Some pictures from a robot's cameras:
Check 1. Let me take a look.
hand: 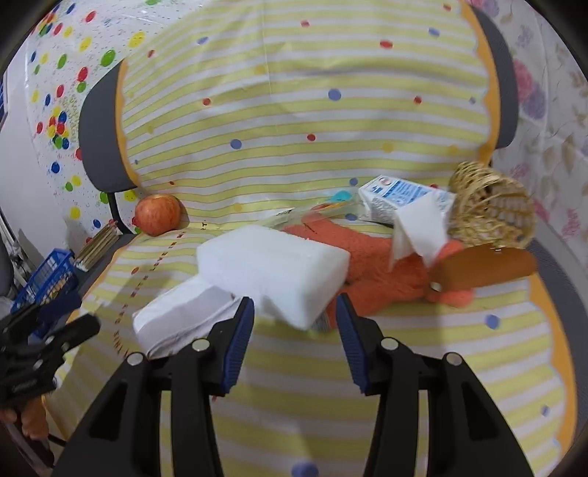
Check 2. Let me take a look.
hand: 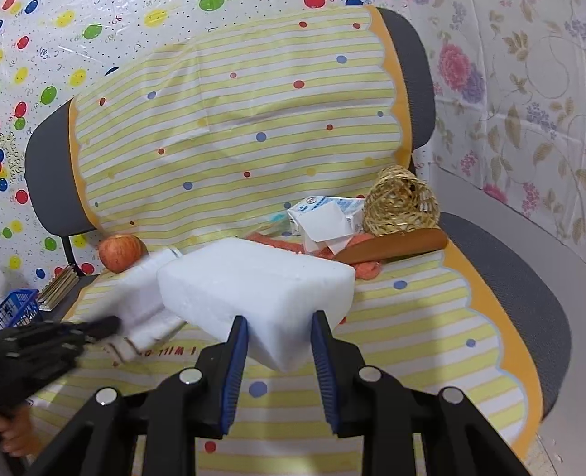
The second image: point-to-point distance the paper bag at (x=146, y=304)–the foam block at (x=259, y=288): 17.1 cm
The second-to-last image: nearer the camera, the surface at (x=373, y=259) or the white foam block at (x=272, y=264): the white foam block at (x=272, y=264)
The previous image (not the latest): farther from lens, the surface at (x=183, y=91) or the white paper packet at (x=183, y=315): the surface at (x=183, y=91)
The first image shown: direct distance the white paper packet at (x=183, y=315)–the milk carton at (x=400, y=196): 24.6 cm
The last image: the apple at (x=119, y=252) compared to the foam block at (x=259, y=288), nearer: the foam block
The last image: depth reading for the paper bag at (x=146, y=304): 23.3 cm
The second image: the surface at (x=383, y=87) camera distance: 35.3 cm
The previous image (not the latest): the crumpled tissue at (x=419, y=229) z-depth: 13.7 cm
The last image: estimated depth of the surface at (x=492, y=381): 15.0 cm
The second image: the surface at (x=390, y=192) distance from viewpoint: 31.0 cm
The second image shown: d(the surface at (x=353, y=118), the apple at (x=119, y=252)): 43.4 cm
